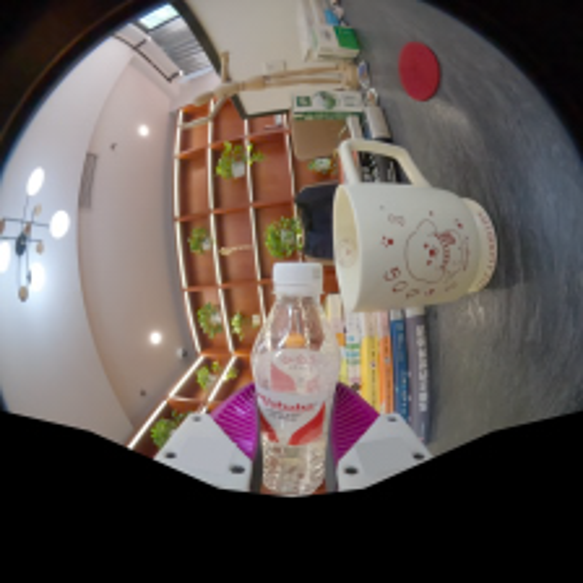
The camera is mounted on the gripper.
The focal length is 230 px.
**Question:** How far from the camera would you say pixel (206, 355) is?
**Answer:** approximately 2.55 m

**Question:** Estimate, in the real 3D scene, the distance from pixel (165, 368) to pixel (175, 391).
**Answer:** approximately 0.31 m

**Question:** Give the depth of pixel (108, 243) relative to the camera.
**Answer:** approximately 1.42 m

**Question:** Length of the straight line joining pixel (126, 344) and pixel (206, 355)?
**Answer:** approximately 1.11 m

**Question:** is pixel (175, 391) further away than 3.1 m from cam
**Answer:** no

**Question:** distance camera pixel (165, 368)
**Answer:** approximately 2.08 m

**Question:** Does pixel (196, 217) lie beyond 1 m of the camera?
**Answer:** yes

